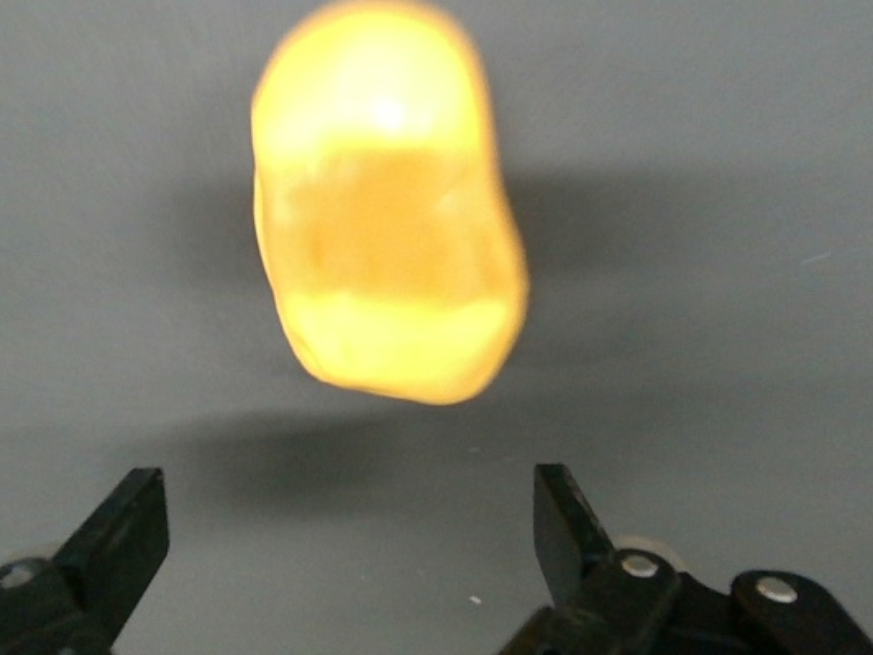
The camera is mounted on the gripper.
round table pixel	round table not visible
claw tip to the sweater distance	sweater not found
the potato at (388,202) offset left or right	right 9 mm
